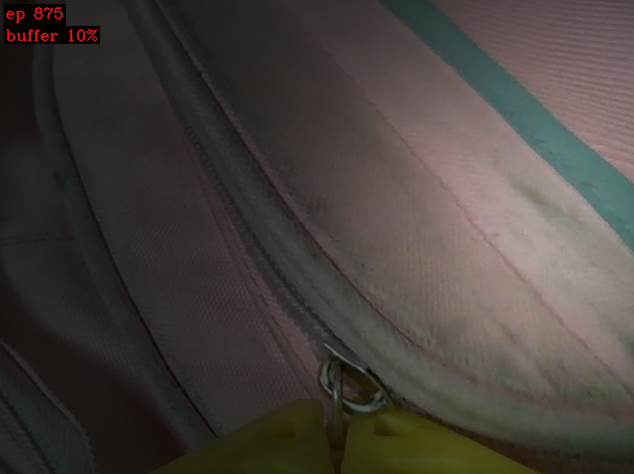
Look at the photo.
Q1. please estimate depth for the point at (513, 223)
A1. Looks like 11.5 cm.

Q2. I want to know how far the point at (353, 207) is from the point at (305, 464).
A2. I get 5.2 cm.

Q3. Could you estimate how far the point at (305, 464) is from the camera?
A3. 7.1 cm, roughly.

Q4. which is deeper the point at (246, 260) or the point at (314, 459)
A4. The point at (246, 260) is further away.

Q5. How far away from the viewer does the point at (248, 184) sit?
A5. The camera is 10.8 cm from the point at (248, 184).

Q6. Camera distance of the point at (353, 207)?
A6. Close to 11.0 cm.

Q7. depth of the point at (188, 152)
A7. It's 13.8 cm away.

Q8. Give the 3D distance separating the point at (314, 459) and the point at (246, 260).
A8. About 5.3 cm.

